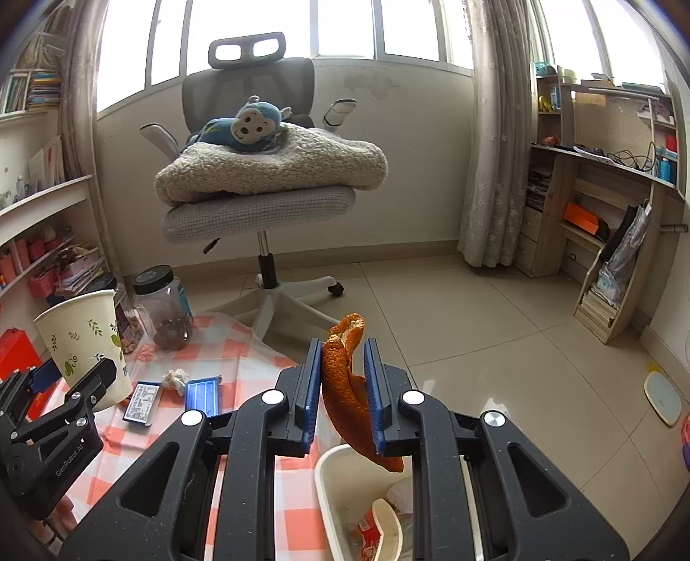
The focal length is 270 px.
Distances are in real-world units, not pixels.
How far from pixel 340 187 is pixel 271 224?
18.1cm

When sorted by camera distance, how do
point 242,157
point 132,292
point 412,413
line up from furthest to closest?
point 132,292 > point 242,157 > point 412,413

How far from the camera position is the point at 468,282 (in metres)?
1.201

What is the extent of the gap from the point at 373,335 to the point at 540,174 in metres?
1.228

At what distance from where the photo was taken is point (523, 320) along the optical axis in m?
0.914

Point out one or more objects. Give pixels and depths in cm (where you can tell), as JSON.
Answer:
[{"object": "open bin", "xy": [328, 492]}, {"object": "blue packet", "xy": [203, 395], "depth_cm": 32.9}, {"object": "printed card", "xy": [142, 402], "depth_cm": 31.7}, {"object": "orange peel", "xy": [345, 389], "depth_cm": 10.6}, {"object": "crumpled white scrap", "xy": [175, 380], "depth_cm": 35.5}]

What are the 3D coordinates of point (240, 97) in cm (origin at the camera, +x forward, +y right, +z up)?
(78.2, -40.2, 71.0)

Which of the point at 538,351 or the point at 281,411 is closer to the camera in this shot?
the point at 281,411

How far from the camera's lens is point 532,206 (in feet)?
3.608

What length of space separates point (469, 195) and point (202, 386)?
1.320 metres

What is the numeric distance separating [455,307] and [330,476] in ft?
2.921

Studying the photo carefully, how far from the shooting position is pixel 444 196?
132.8 cm

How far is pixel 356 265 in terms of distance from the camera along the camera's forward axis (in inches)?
55.11

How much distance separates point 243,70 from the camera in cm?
73.9

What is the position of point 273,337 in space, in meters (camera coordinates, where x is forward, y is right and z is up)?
(0.896, -0.250, -0.192)

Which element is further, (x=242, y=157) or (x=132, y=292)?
(x=132, y=292)

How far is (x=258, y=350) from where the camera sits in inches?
20.04

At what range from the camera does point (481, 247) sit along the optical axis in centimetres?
119.4
